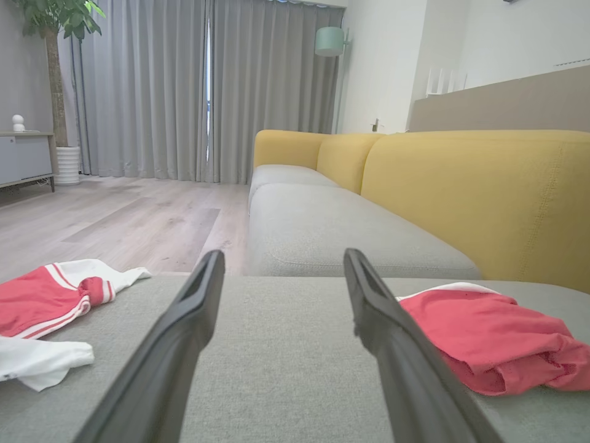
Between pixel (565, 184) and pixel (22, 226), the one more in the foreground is pixel (565, 184).
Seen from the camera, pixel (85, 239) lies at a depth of 5.1 ft.
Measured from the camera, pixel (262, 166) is 8.9 ft away.
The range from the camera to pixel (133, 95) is 11.0 ft.
